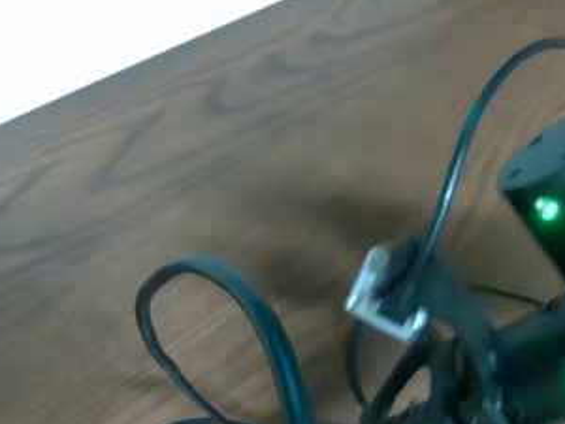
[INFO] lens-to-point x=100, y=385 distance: 17 inches
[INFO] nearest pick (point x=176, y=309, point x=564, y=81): Point x=176, y=309
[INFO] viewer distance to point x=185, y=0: 25 inches
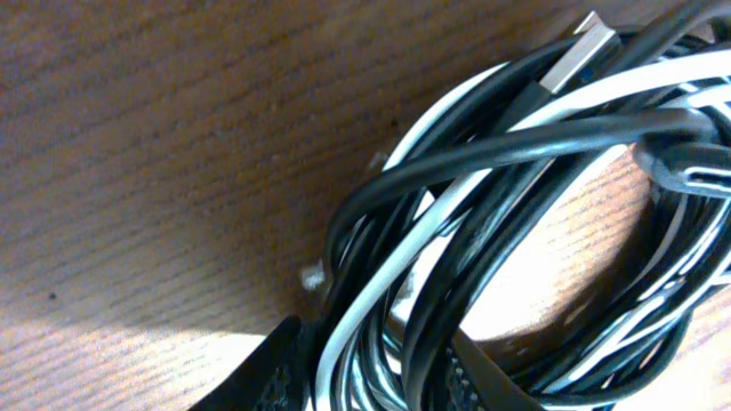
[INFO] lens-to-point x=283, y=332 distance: 3 inches
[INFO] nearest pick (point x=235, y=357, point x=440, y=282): Point x=440, y=282
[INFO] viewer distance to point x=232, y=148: 3 inches
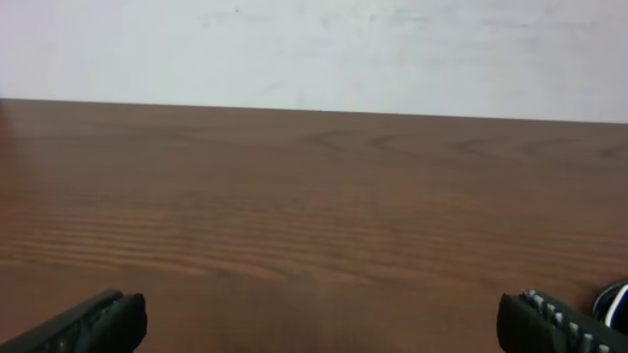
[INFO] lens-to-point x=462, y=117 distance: 24 inches
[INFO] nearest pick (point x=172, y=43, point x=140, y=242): Point x=140, y=242
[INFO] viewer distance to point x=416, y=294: 12 inches
